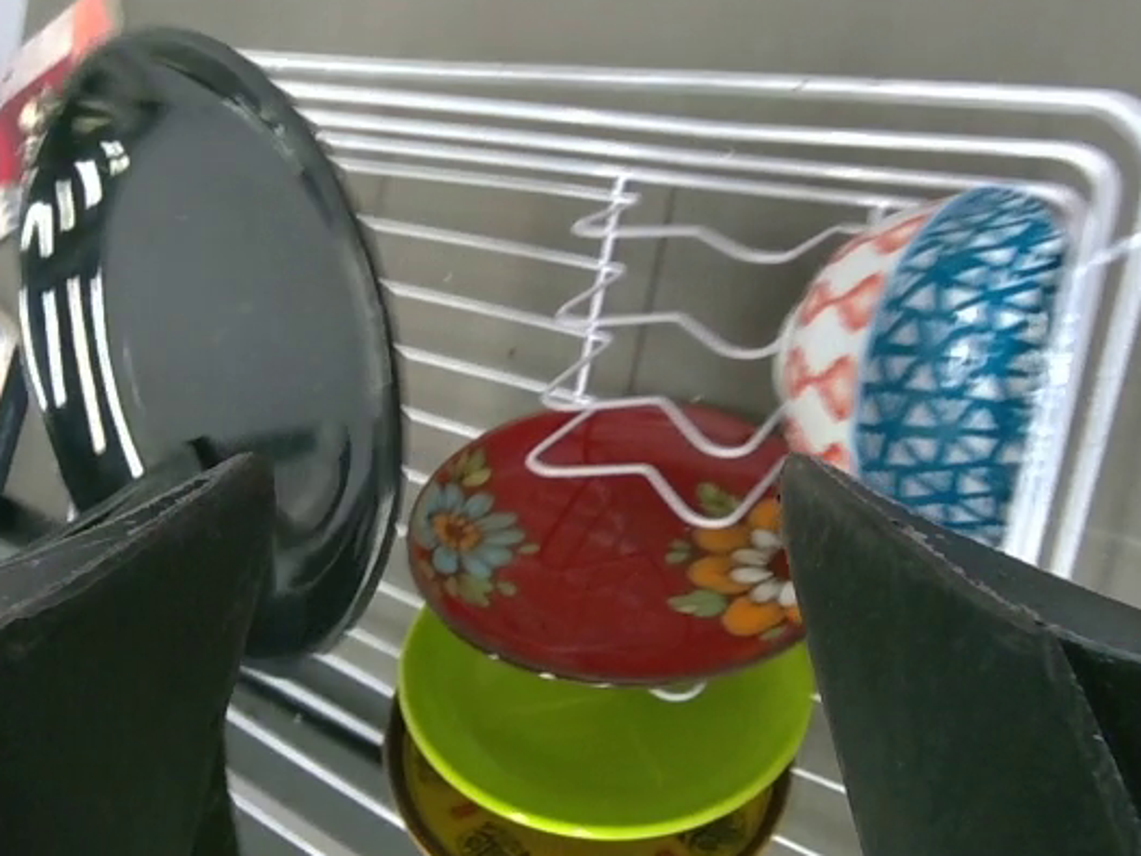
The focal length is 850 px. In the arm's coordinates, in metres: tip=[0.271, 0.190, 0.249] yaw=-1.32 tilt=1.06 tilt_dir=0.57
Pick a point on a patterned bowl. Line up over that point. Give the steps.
Patterned bowl: pixel (932, 310)
Going straight down, the gripper lands at: (804, 458)
Gap right in the image ≈ 0.057 m
Gap up in the image ≈ 0.047 m
Image right, in the arm's axes = (cos(yaw), sin(yaw)) = (cos(-1.32), sin(-1.32)) = (0.248, -0.969)
Image up, in the arm's axes = (-sin(yaw), cos(yaw)) = (0.969, 0.248)
Move = gap right × image right + gap up × image up = 0.057 × (0.248, -0.969) + 0.047 × (0.969, 0.248) = (0.060, -0.044) m
Target = tip + move = (0.271, 0.190) + (0.060, -0.044) = (0.331, 0.146) m
Length of the move = √(0.060² + (-0.044)²) = 0.074 m
Already lined up (within 0.02 m)? 0.074 ≥ 0.02, so no
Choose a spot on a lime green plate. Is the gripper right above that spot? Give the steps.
Lime green plate: pixel (616, 764)
Going straight down, the gripper lands at: (804, 458)
Gap right in the image ≈ -0.041 m
Gap up in the image ≈ -0.098 m
Image right, in the arm's axes = (cos(yaw), sin(yaw)) = (cos(-1.32), sin(-1.32)) = (0.248, -0.969)
Image up, in the arm's axes = (-sin(yaw), cos(yaw)) = (0.969, 0.248)
Move = gap right × image right + gap up × image up = -0.041 × (0.248, -0.969) + (-0.098) × (0.969, 0.248) = (-0.105, 0.015) m
Target = tip + move = (0.271, 0.190) + (-0.105, 0.015) = (0.166, 0.205) m
Length of the move = √((-0.105)² + 0.015²) = 0.106 m
Lined up (within 0.02 m)? 0.106 ≥ 0.02, so no
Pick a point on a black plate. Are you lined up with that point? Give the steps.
Black plate: pixel (204, 303)
Going straight down, the gripper lands at: (804, 458)
Gap right in the image ≈ -0.097 m
Gap up in the image ≈ 0.038 m
Image right, in the arm's axes = (cos(yaw), sin(yaw)) = (cos(-1.32), sin(-1.32)) = (0.248, -0.969)
Image up, in the arm's axes = (-sin(yaw), cos(yaw)) = (0.969, 0.248)
Move = gap right × image right + gap up × image up = -0.097 × (0.248, -0.969) + 0.038 × (0.969, 0.248) = (0.013, 0.103) m
Target = tip + move = (0.271, 0.190) + (0.013, 0.103) = (0.284, 0.293) m
Length of the move = √(0.013² + 0.103²) = 0.104 m
Lined up (within 0.02 m)? 0.104 ≥ 0.02, so no
